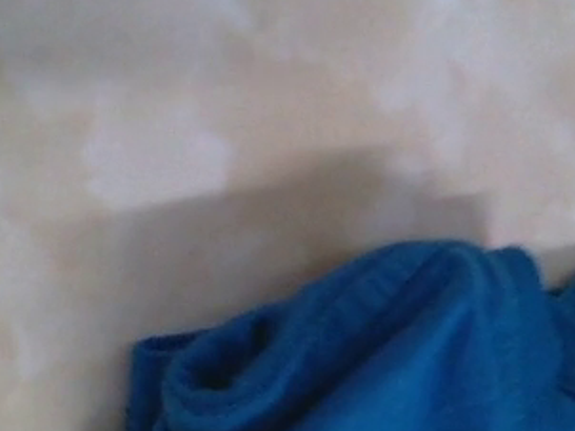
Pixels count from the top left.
### The spot at [435, 386] is how far from the camera? [cm]
Looks like 13.9 cm.

### Straight-line distance, the spot at [105, 75] to the spot at [280, 376]? [cm]
~5.7 cm

### In three-dimensional space, how far apart are the spot at [94, 143] and the spot at [435, 386]? [cm]
About 7.5 cm.

